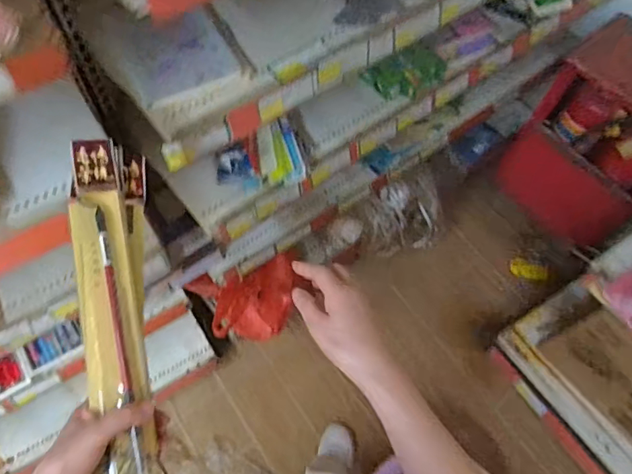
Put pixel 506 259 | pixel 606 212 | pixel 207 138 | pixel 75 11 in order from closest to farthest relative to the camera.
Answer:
pixel 207 138, pixel 75 11, pixel 606 212, pixel 506 259

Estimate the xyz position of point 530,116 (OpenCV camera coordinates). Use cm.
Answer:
(60.6, -34.1, 149.0)

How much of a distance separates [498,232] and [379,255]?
0.439 metres

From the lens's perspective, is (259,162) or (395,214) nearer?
(259,162)

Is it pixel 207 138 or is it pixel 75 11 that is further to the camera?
pixel 75 11

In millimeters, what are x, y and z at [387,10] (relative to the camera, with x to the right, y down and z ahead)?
(107, -351, 793)

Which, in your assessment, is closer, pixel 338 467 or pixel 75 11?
pixel 75 11

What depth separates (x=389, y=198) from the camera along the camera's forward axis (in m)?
1.398

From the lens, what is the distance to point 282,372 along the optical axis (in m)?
1.414

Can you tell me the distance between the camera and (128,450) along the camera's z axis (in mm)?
407

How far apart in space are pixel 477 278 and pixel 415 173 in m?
0.447

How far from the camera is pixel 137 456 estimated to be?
0.407m

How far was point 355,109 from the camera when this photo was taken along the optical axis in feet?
3.256

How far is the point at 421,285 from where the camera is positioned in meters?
1.643

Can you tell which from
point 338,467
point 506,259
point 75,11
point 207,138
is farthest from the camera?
point 506,259

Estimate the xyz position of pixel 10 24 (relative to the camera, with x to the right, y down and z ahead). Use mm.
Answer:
(-247, -171, 377)

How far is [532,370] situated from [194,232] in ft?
3.144

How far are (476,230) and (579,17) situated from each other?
0.645 metres

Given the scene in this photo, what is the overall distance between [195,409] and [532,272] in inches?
42.92

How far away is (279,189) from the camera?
2.921ft

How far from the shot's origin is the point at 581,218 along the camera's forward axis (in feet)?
4.869

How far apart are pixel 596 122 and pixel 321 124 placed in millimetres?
826

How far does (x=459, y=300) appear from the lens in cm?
160.7
